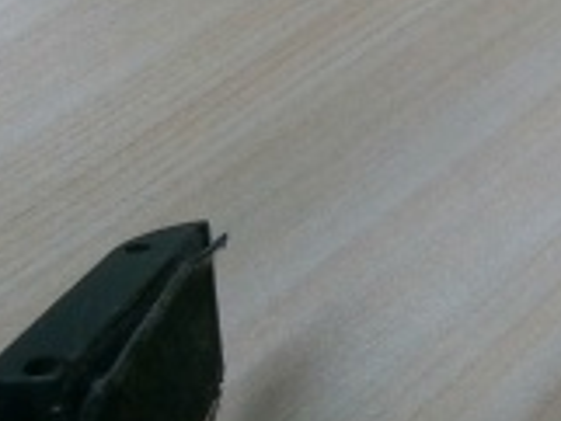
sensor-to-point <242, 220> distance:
13.4 cm
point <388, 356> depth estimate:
11.8 cm
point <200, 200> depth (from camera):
13.7 cm
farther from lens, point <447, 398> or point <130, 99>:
point <130, 99>
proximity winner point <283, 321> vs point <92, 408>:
point <92, 408>
